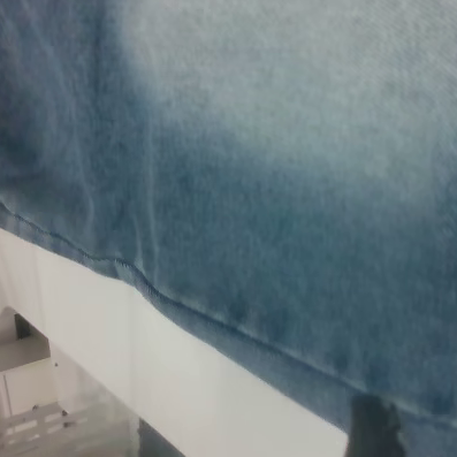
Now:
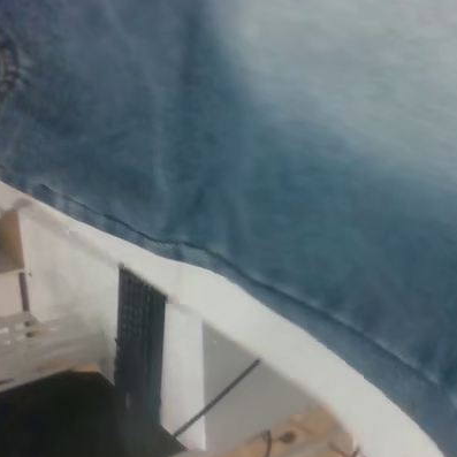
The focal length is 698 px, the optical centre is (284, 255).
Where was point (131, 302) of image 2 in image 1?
hidden
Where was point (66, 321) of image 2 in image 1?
[91, 412]
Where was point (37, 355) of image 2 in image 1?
[62, 449]
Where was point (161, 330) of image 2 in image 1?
hidden
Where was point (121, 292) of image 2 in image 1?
hidden
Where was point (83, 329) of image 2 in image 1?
[108, 420]
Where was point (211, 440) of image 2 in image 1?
out of view
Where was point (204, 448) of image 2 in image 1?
out of view
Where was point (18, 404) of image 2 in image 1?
out of view
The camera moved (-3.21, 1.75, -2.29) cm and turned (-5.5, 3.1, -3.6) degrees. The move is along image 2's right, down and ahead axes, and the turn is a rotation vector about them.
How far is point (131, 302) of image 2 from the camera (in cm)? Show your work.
Match in image 1: hidden, so can't triangulate
Estimated depth ≈ 120.5 cm
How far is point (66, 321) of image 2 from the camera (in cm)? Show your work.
Match in image 1: (91, 412)
Lens distortion: small
With the camera's turn undone = (91, 412) rotated by (5.5, -3.1, 3.6) degrees = (46, 331)
Disparity in x = 46 - 66 = -20 px
Pixels from centre = 46 - 284 = -238 px
Depth = (focal length × move right - pixels from centre × move ahead) / disparity = (698 × (-3.21) - (-238) × (-2.29)) / (-20) = (-2240.58 - 545.02) / (-20) = -2785.6 / (-20) = 139.3 cm
